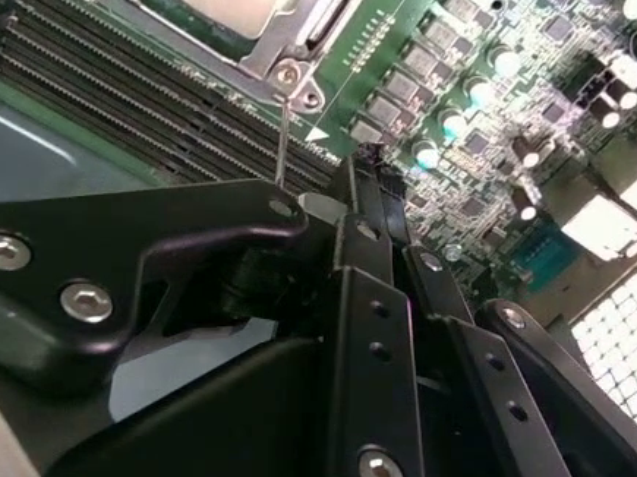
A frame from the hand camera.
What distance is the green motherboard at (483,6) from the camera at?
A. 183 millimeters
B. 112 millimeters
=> A.
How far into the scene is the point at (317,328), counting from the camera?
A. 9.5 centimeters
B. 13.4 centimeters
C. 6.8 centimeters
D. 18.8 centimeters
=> A.
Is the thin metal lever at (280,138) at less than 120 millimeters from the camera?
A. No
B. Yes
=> A.
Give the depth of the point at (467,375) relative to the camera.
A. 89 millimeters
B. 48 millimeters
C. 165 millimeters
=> A.
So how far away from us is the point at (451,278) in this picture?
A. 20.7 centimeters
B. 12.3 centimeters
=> B.
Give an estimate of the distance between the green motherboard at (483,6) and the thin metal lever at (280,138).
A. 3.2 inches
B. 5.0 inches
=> A.
